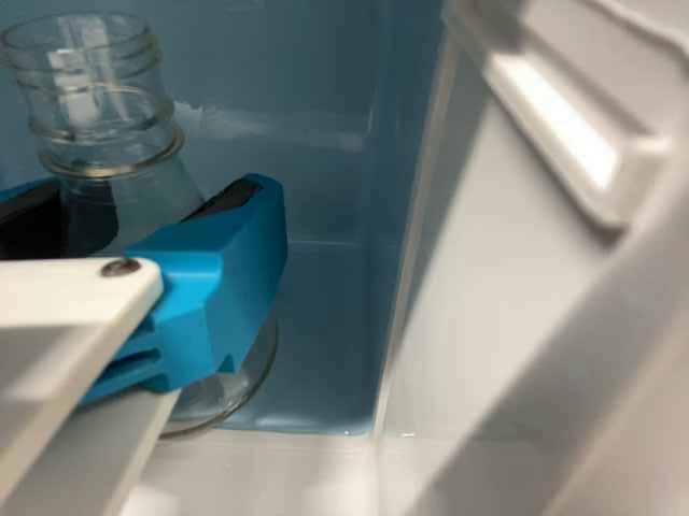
What's the camera depth reading for pixel (359, 411)?
[A] 16.3 in
[B] 7.6 in
Answer:
B
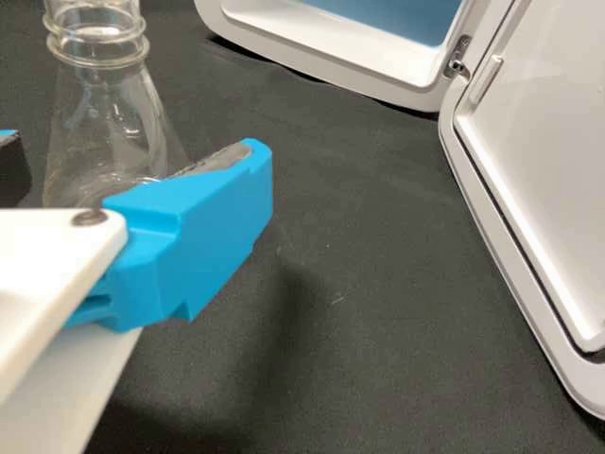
What's the camera depth reading for pixel (315, 406)?
[A] 23.0 in
[B] 15.9 in
[C] 11.1 in
[D] 7.7 in
Answer:
D
